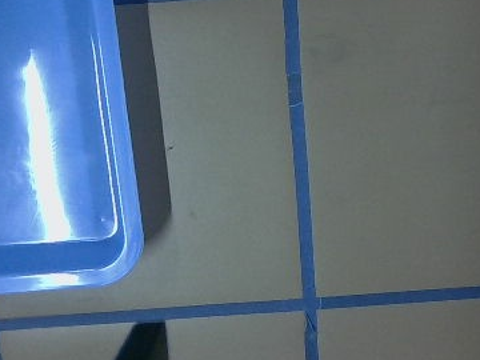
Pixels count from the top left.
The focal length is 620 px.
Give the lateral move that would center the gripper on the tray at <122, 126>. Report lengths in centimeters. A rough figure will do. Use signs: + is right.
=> -14
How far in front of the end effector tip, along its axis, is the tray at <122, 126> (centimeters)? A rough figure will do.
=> 26
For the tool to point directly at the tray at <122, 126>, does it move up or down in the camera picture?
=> up
